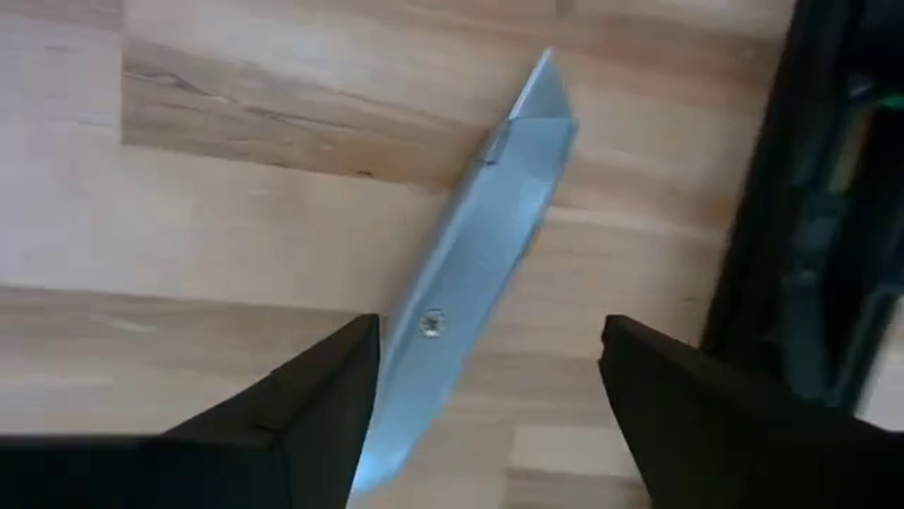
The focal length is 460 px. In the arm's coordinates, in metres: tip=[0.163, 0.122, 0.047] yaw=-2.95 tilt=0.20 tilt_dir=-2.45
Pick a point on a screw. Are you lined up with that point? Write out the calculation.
Screw: pixel (431, 320)
Spot straight below the gripper: (457, 276)
Offset right in the image ≈ -0.009 m
Offset up in the image ≈ -0.015 m
Image right, in the arm's axes = (cos(yaw), sin(yaw)) = (cos(-2.95), sin(-2.95)) = (-0.982, -0.190)
Image up, in the arm's axes = (-sin(yaw), cos(yaw)) = (0.190, -0.982)
Move = offset right × image right + offset up × image up = -0.009 × (-0.982, -0.190) + (-0.015) × (0.190, -0.982) = (0.006, 0.016) m
New position = tip + move = (0.163, 0.122) + (0.006, 0.016) = (0.169, 0.138) m
Length of the move = √(0.006² + 0.016²) = 0.017 m
Lined up (within 0.02 m)? 0.017 < 0.02, so yes
